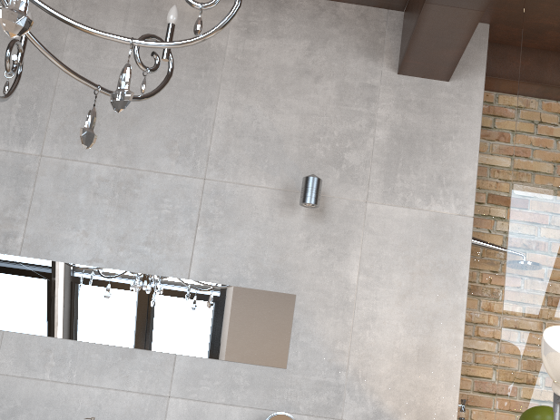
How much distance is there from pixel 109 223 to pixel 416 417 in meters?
1.85

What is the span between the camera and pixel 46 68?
4.36m

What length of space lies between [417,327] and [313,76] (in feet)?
4.81

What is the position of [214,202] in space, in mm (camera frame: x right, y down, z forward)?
(-342, -38, 4232)

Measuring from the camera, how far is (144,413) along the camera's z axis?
13.1ft

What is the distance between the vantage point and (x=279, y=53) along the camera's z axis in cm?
443

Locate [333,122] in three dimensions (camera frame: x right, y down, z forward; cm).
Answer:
(29, -48, 436)

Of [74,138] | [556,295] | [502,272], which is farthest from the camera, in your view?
[502,272]

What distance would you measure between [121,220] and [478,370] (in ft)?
7.02

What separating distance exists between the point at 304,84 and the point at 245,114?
366 millimetres

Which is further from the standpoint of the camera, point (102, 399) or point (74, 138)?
point (74, 138)

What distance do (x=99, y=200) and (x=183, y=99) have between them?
0.70 m

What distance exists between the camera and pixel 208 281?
4139 mm

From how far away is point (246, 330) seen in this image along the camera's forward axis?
4.08 metres

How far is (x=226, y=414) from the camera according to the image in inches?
157

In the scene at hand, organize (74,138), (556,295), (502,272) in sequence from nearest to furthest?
(556,295) < (74,138) < (502,272)

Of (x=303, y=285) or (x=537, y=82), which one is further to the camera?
(x=303, y=285)

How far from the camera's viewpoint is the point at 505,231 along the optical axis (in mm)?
4697

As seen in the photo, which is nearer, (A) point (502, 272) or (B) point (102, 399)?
(B) point (102, 399)

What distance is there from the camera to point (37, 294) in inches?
161

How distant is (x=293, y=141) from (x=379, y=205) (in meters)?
0.58

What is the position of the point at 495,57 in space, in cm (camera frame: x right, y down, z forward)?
(127, -90, 472)

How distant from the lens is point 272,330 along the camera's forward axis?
409cm
